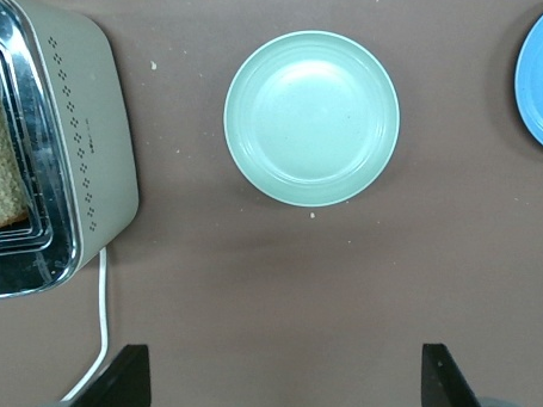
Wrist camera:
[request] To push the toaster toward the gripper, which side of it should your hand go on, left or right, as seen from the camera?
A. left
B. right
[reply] A.
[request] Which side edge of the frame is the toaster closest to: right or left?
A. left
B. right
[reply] A.
